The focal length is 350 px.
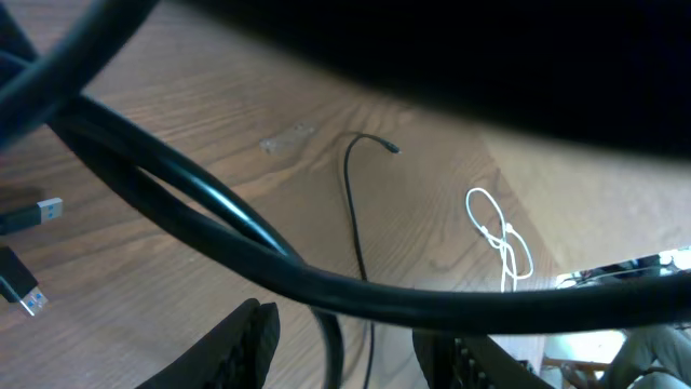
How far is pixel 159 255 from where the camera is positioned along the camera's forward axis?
25.5 centimetres

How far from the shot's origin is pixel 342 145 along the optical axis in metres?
0.444

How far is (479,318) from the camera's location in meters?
0.053

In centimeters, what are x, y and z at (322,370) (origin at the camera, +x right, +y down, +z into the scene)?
(-2.3, 15.4, 30.6)

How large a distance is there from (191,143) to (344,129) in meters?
0.207

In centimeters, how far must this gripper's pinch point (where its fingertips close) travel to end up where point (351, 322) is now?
26.8

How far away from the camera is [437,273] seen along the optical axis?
0.472 metres

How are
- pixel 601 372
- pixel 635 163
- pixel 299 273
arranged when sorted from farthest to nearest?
1. pixel 601 372
2. pixel 635 163
3. pixel 299 273

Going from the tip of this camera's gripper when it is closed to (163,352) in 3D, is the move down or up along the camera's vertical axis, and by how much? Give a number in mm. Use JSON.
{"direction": "down", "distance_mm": 72}

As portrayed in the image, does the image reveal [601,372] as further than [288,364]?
Yes

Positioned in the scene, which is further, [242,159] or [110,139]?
[242,159]

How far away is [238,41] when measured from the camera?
39.2cm

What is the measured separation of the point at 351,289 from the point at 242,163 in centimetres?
29.6

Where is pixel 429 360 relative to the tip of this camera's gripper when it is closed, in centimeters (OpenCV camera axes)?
(2.1, 0.8, -0.7)

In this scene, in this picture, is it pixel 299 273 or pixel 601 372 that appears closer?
pixel 299 273

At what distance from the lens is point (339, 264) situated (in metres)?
0.365

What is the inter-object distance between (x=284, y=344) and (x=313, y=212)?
0.133 m

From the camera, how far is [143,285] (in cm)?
24.1

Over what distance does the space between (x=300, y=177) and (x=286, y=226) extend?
62 mm

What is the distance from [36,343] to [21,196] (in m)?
0.089

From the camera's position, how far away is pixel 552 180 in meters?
0.722

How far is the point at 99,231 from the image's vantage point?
0.236 meters

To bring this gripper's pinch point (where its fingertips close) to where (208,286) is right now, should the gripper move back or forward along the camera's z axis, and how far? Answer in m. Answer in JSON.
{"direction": "forward", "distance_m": 0.175}

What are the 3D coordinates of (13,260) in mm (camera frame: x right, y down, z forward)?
(-192, 38, 199)

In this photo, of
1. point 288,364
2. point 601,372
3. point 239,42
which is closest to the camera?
point 288,364

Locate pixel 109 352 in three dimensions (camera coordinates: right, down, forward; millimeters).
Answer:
(-148, 98, 215)

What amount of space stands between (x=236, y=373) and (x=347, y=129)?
407 mm
